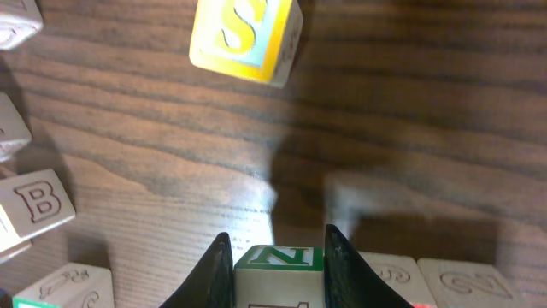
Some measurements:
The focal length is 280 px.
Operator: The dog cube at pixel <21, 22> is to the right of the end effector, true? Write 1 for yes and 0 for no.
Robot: 0
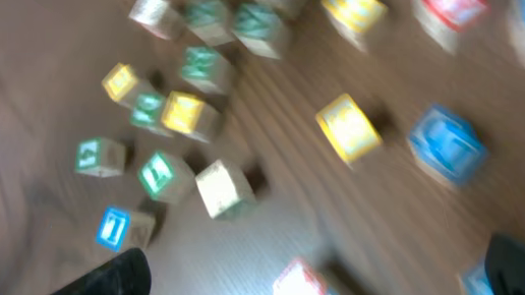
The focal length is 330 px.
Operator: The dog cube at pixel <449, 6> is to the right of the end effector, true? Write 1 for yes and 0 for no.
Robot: 1
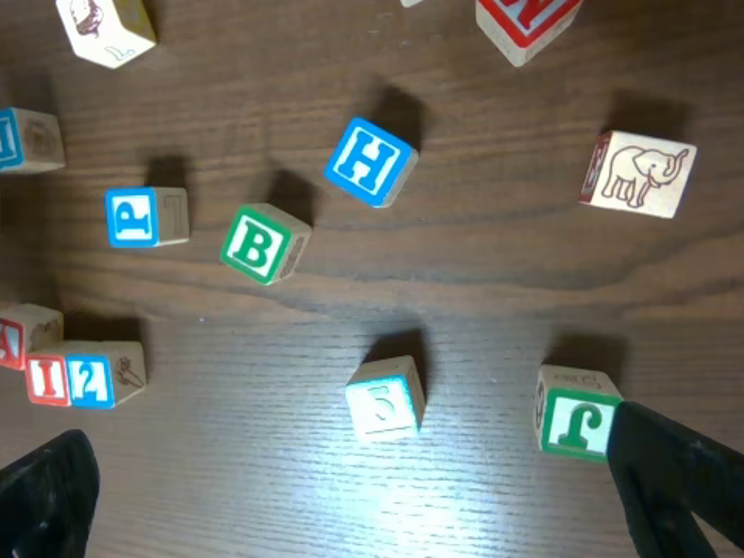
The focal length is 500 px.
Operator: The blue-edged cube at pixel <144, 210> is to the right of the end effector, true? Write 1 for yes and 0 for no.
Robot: 0
